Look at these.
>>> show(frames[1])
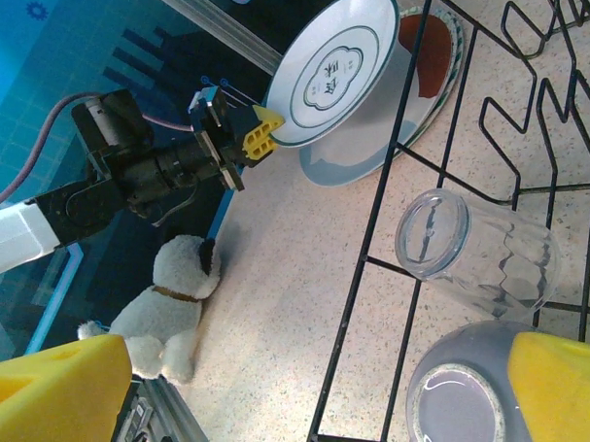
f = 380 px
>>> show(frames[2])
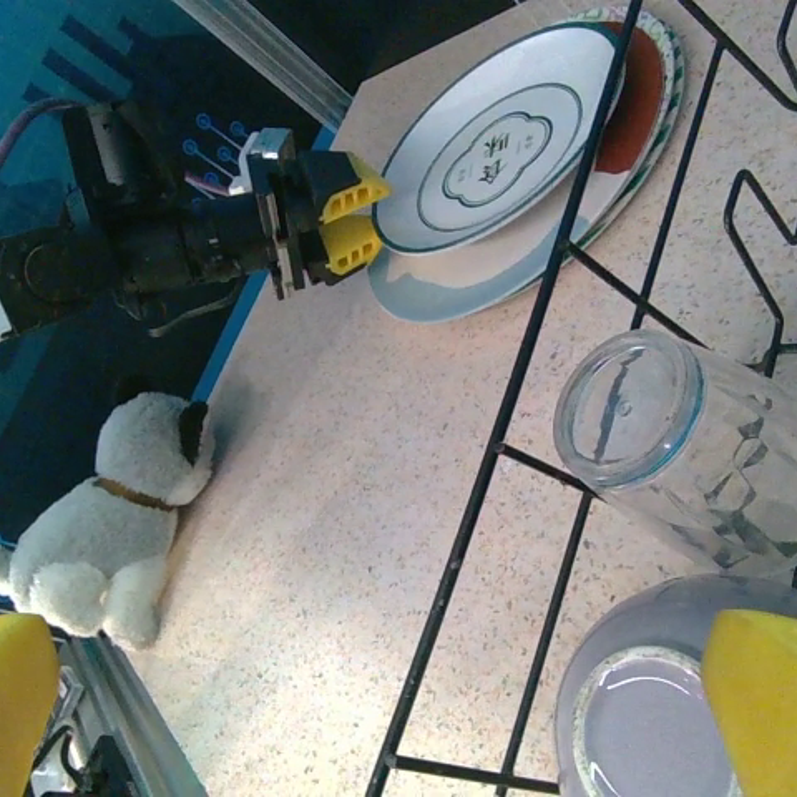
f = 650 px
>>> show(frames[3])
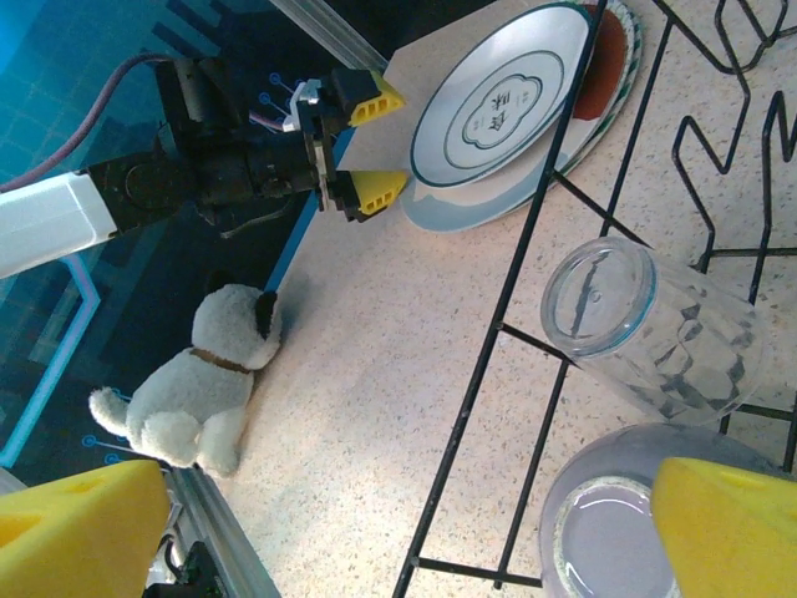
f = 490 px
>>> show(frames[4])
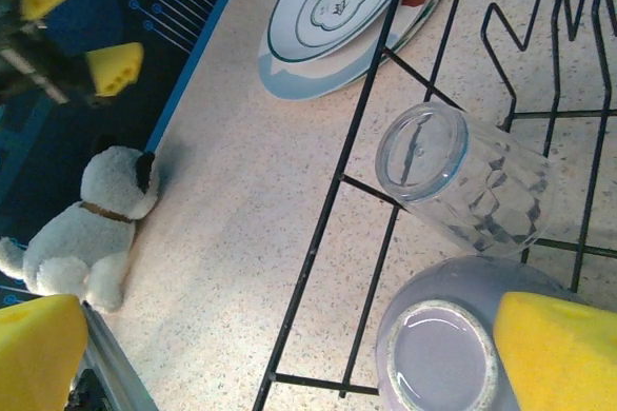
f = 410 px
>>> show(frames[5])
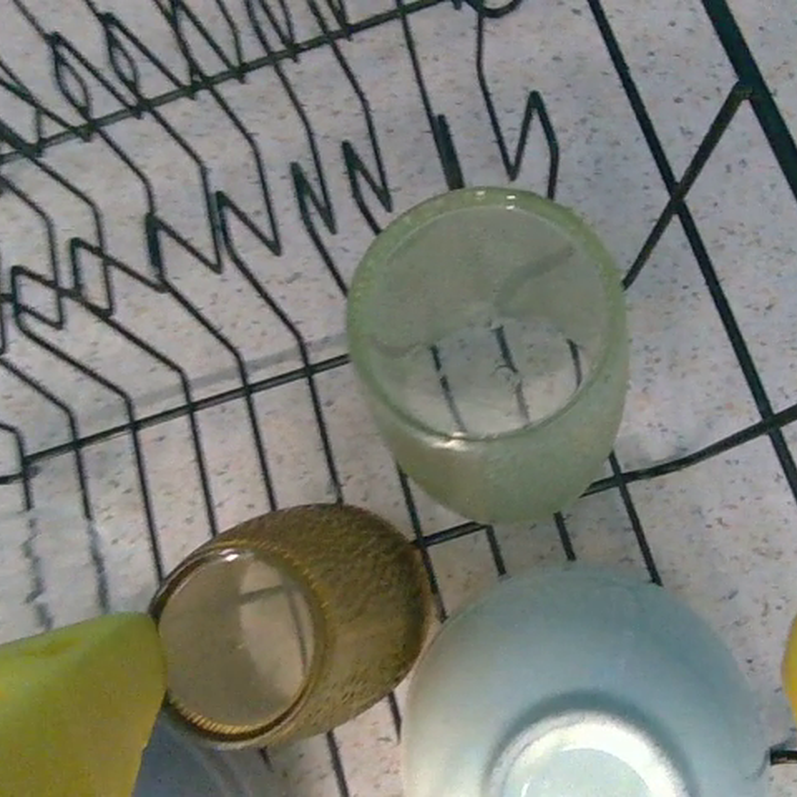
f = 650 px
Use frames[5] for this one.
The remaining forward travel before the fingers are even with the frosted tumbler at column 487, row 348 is 190 millimetres.
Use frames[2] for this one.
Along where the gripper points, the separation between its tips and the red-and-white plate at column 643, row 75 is 379 millimetres.
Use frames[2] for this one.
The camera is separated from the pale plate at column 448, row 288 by 461 millimetres.
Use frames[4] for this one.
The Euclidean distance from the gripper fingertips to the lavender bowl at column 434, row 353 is 120 millimetres.
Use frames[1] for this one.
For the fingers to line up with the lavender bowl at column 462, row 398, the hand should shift 72 millimetres right.
